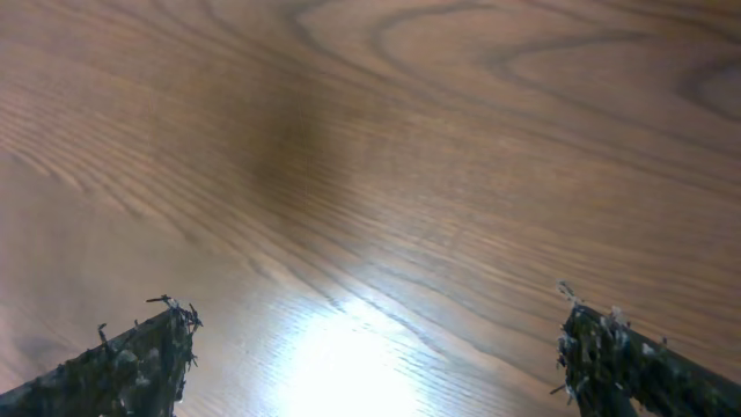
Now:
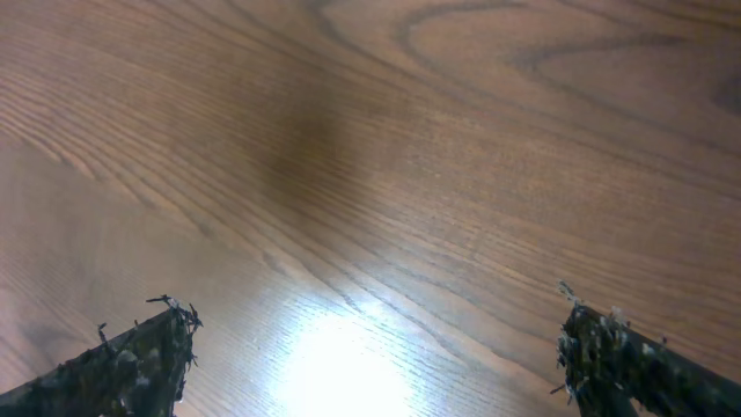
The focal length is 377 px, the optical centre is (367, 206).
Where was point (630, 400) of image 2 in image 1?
on the gripper
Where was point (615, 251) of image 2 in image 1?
[588, 244]
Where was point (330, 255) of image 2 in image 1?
[313, 257]
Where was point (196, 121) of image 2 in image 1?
[179, 130]
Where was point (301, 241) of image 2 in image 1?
[285, 245]
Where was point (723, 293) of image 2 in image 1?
[692, 280]
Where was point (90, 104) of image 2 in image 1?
[77, 118]
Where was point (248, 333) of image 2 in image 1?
[236, 337]
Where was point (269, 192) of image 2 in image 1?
[252, 198]
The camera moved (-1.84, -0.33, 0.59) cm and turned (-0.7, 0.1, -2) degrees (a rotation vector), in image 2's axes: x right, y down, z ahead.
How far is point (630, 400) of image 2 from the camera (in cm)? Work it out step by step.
Same point in image 1: it moves with the camera, so can't triangulate
Estimated depth ≈ 7.9 cm
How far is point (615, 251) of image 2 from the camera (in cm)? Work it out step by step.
Same point in image 1: (588, 244)
Lens distortion: small
With the camera's turn undone = (588, 244) rotated by (0.7, -0.1, 2) degrees = (585, 247)
Parallax in x = 585 - 615 = -30 px
Pixels from centre = 585 - 367 = 218 px
Depth = (focal length · move right - pixels from centre · move ahead) / parallax = (377 · (-1.84) - 218 · 0.59) / (-30) = (-693.68 - 128.62) / (-30) = -822.3 / (-30) = 27.4 cm
